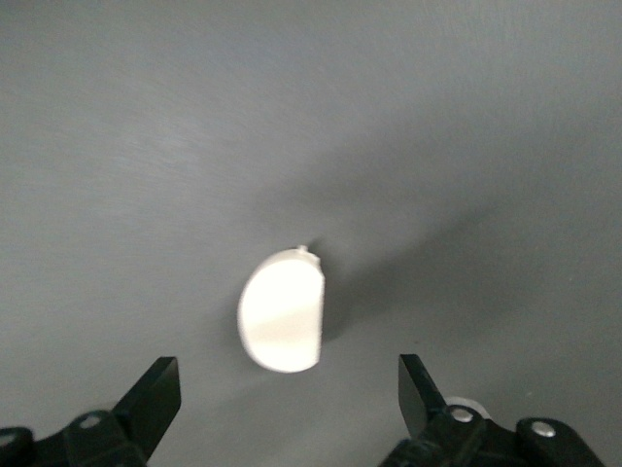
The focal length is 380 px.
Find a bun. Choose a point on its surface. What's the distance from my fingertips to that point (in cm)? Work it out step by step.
Where the fingertips would meet: at (290, 380), depth ≈ 16.4 cm
Bun: at (282, 311), depth ≈ 20.6 cm
Ahead = object depth − fingertip depth = 20.6 − 16.4 = 4.2 cm
Right of the fingertips ≈ -0.7 cm
Down from the fingertips ≈ -2.2 cm
Straight-line distance = √(ahead² + right² + down²) = √(4.2² + (-0.7)² + (-2.2)²) = 4.8 cm
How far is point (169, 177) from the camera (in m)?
0.22
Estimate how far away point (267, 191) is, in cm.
22.2
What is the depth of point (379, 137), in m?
0.22
